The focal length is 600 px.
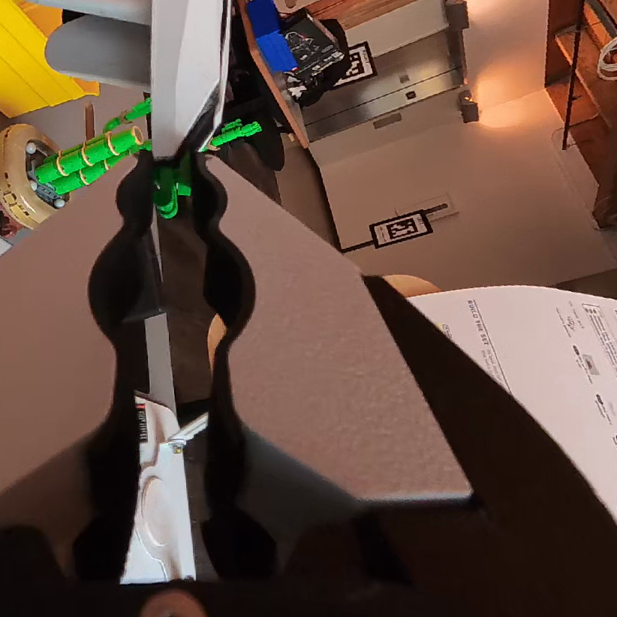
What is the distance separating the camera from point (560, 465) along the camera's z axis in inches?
3.10

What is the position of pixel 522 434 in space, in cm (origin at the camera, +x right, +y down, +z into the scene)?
(2.3, 1.3, 8.1)

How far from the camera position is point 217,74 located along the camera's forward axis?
143 mm

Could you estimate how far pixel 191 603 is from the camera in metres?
0.056

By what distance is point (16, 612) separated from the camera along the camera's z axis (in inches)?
2.05

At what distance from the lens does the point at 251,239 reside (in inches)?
4.02

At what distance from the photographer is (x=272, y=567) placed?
1.611ft

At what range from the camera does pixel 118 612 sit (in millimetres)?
54

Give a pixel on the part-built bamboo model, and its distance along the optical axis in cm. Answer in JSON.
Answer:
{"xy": [85, 158], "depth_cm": 46.6}

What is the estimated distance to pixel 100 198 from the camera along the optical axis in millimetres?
106

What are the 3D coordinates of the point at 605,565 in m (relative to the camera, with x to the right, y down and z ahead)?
(0.026, 0.023, 0.071)
